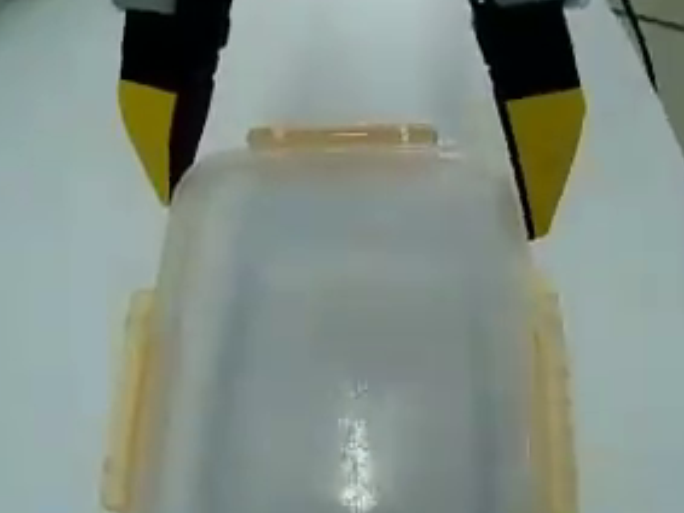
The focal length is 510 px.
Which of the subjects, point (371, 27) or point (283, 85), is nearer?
point (283, 85)

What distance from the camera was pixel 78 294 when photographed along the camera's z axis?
0.735ft

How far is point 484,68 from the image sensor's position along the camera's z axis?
0.285 metres

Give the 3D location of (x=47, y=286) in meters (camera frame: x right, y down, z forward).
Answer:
(-0.149, 0.011, 0.228)

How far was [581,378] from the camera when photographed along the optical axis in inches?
7.33

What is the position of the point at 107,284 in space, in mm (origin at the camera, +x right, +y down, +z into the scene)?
(-111, 11, 225)

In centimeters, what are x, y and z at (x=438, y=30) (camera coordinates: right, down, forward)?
(6.2, -15.0, 30.9)

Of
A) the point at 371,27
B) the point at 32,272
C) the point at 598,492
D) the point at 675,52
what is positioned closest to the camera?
the point at 598,492

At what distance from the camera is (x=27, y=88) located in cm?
32.9

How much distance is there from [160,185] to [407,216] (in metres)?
0.083

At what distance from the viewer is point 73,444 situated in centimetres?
18.5

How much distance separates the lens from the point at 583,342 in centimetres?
19.4

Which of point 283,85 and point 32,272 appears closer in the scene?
point 32,272

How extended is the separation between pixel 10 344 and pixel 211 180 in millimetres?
134

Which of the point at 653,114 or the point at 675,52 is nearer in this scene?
the point at 653,114

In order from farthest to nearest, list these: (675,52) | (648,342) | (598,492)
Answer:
(675,52) → (648,342) → (598,492)

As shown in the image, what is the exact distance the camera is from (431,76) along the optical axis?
28.3cm

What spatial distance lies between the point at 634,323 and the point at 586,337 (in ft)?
0.087

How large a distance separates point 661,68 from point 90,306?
189.7cm

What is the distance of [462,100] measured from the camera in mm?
271

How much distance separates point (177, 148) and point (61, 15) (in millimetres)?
372

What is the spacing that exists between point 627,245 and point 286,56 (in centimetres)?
22.2

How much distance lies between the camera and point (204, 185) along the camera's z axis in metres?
0.194
